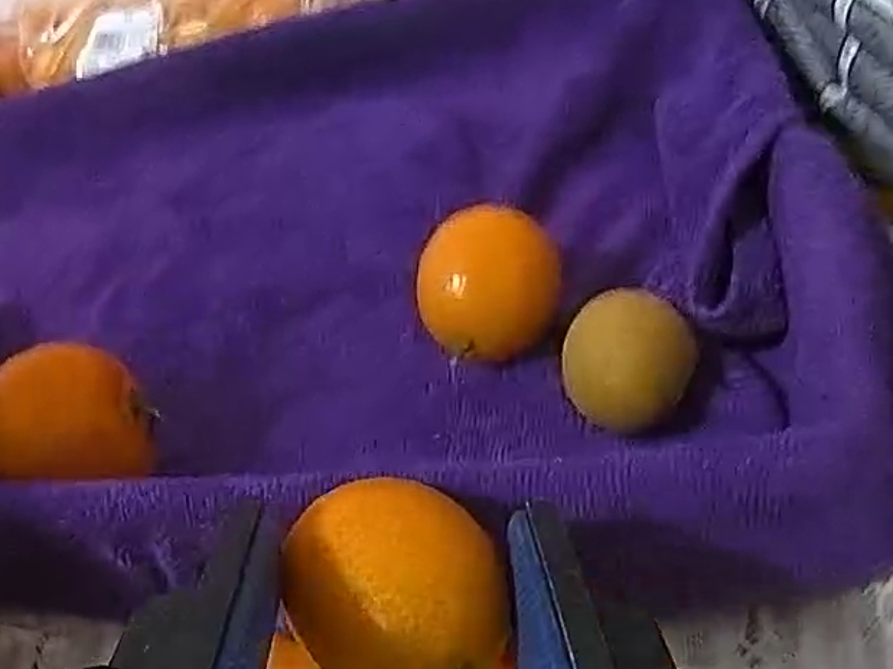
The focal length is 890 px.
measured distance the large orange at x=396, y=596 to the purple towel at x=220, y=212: 203 mm
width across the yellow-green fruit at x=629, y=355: 26 mm
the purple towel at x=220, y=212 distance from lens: 291 mm
